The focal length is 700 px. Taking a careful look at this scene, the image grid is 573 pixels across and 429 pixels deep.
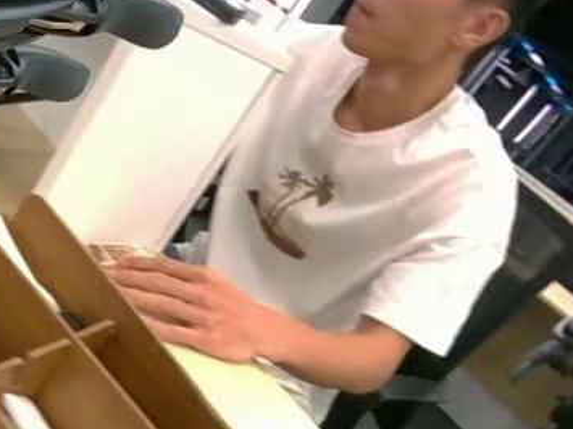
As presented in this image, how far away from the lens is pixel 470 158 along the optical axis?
30.80 inches

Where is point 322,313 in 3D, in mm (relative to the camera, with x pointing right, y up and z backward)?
(40, -121, -856)

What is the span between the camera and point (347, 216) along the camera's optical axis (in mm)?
821

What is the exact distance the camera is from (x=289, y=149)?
85.5 centimetres

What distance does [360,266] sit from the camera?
2.722ft

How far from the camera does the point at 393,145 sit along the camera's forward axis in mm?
800

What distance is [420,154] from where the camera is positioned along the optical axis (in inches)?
31.15

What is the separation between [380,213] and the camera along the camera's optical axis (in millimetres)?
807

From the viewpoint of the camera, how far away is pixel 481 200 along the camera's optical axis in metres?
0.783

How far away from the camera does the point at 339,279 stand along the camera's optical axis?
839 mm
